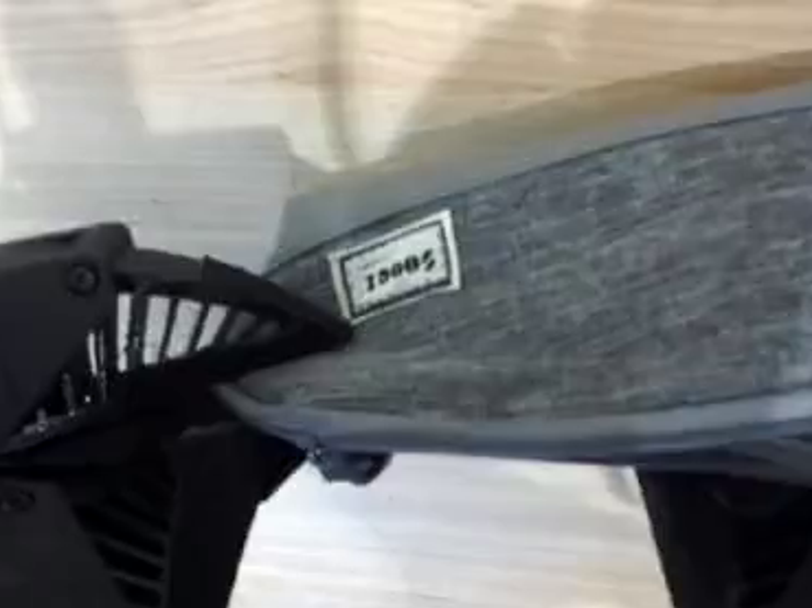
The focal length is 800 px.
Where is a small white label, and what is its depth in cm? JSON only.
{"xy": [400, 266], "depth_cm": 20.5}
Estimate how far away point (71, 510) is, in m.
0.137
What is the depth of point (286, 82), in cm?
23.1
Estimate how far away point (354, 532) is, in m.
0.321
